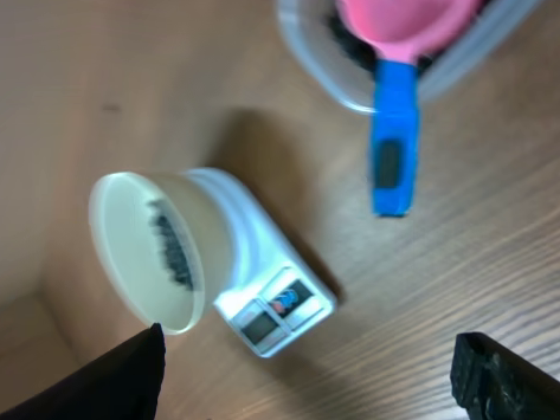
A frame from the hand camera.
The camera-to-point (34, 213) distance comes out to 77.7 cm.
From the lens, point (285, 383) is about 47.7 cm away.
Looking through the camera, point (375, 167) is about 20.7 cm away.
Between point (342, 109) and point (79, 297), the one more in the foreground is point (342, 109).
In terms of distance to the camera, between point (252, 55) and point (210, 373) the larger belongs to point (210, 373).
